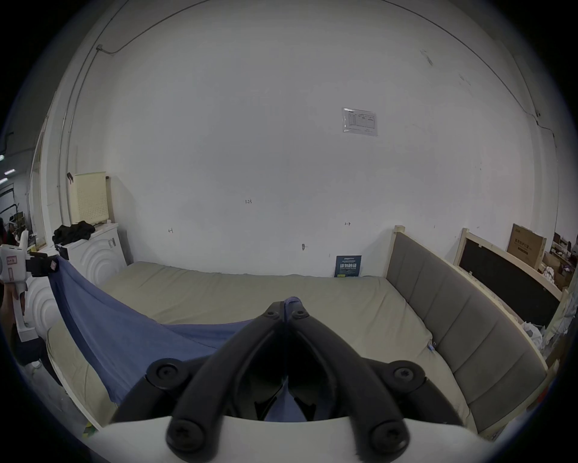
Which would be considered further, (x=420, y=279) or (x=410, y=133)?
(x=410, y=133)

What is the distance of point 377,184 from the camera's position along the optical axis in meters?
0.936

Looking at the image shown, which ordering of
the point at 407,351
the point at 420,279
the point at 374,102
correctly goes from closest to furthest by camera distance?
the point at 407,351
the point at 420,279
the point at 374,102

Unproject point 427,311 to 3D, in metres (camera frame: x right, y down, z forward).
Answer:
(0.610, 0.353, 0.536)

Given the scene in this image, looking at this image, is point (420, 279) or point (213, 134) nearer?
point (420, 279)

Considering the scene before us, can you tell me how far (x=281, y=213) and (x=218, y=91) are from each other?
36.04 inches

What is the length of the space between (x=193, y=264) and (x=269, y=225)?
0.681 m

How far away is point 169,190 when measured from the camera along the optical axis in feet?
3.290

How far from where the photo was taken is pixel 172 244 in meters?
1.121

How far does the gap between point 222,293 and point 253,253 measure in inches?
13.51

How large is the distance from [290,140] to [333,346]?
1006mm

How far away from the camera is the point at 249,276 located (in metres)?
1.064

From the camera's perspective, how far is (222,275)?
1049 mm

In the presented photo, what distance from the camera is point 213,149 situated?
3.003 ft

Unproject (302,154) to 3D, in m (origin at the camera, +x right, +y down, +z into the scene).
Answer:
(0.077, -0.439, 0.912)

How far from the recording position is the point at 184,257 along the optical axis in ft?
3.747

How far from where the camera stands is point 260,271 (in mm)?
1138

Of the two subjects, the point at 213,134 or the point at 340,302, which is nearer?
the point at 340,302

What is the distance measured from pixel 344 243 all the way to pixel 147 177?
5.019 feet

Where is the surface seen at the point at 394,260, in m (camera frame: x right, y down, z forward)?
(0.644, 0.176, 0.912)

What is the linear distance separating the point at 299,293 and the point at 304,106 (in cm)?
106.6

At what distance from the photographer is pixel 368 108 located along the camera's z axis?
31.27 inches

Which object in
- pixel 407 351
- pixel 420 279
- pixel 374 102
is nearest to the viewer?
pixel 407 351
